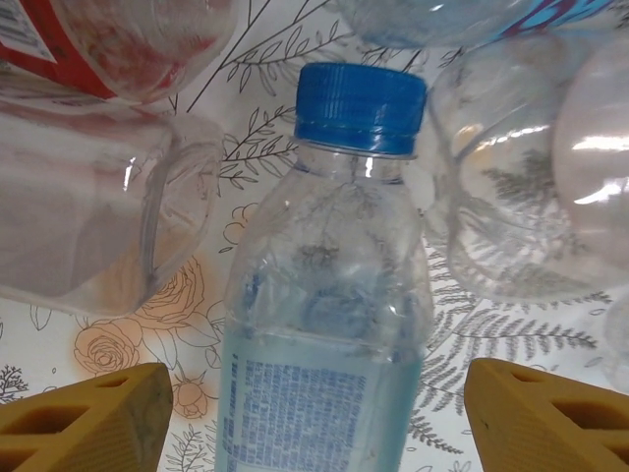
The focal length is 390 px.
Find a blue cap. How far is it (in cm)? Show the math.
Position in the image: (352, 107)
Edges: (297, 97), (421, 117)
Span in the image = √((421 - 297)² + (117 - 97)²) = 126 px
True span ≈ 3.0 cm
Distance = focal length · true span / span in the image = 390 · 3.0 / 126 = 9.3 cm
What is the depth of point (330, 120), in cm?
8.9
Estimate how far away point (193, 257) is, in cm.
14.2
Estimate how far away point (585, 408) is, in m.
0.07
